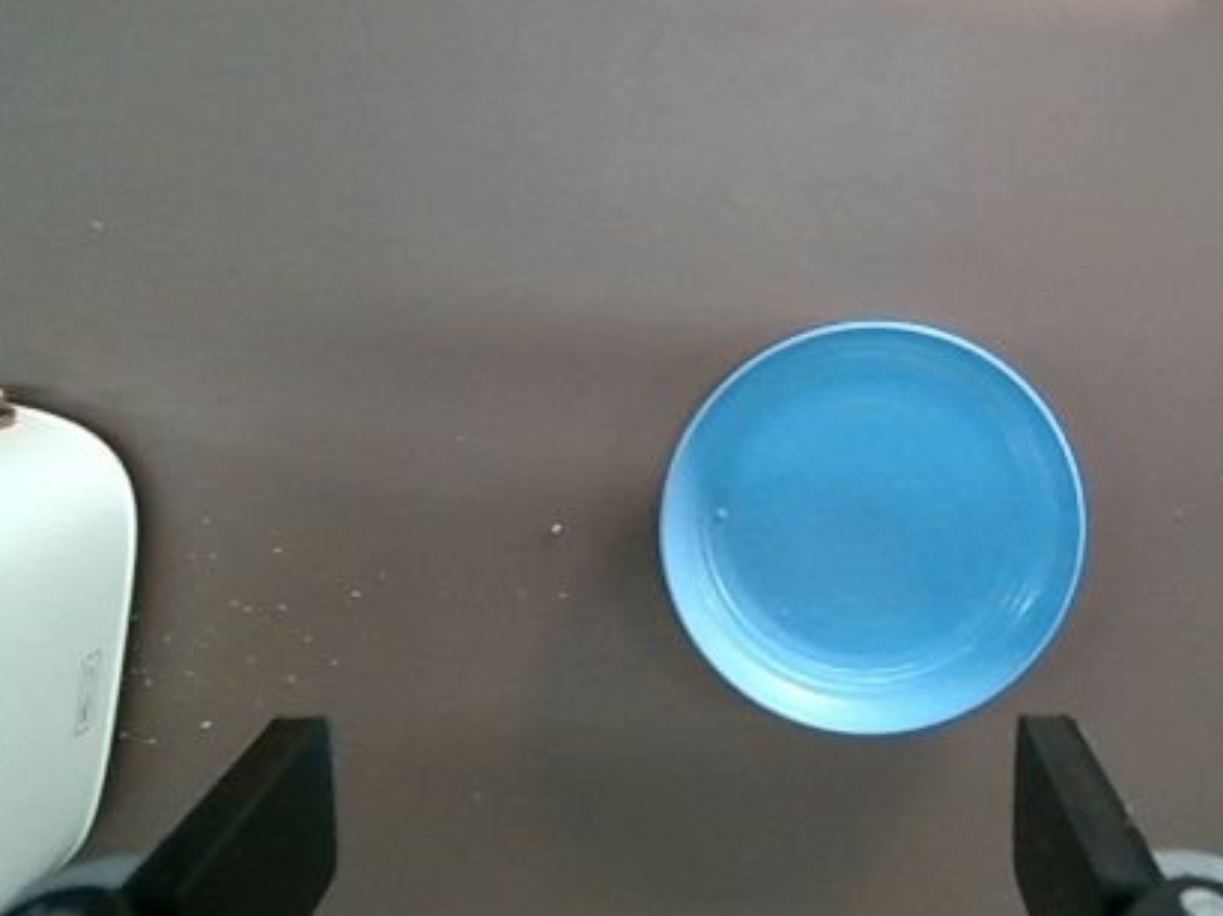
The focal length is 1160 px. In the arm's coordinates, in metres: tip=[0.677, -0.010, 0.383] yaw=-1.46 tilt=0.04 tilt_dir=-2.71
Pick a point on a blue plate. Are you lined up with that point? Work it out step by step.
Blue plate: pixel (872, 526)
Going straight down, the gripper lands at: (722, 331)
Offset right in the picture ≈ 0.070 m
Offset up in the picture ≈ -0.095 m
Picture right, in the arm's axes = (cos(yaw), sin(yaw)) = (cos(-1.46), sin(-1.46)) = (0.111, -0.994)
Picture up, in the arm's axes = (-sin(yaw), cos(yaw)) = (0.994, 0.111)
Move = offset right × picture right + offset up × picture up = 0.070 × (0.111, -0.994) + (-0.095) × (0.994, 0.111) = (-0.087, -0.080) m
New position = tip + move = (0.677, -0.010) + (-0.087, -0.080) = (0.590, -0.090) m
Length of the move = √((-0.087)² + (-0.080)²) = 0.118 m
Lined up (within 0.02 m)? 0.118 ≥ 0.02, so no
